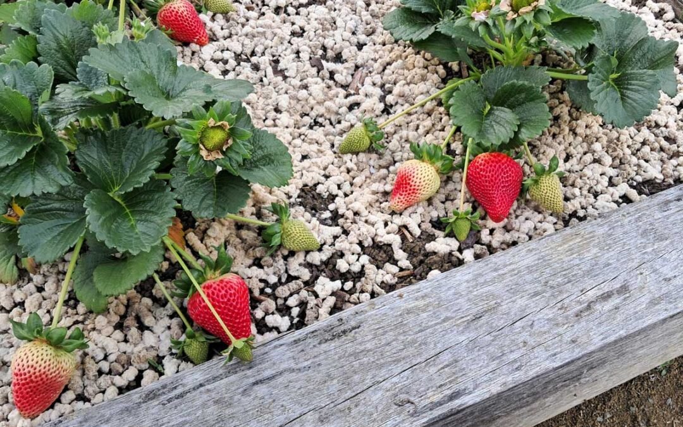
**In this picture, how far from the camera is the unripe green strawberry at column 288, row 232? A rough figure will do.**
55 centimeters.

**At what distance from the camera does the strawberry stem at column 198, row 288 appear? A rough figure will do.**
50 centimeters.

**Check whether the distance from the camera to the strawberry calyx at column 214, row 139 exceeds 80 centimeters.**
No.

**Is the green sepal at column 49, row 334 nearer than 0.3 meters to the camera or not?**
No.

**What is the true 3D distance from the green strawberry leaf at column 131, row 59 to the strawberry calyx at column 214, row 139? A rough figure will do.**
6 centimeters.

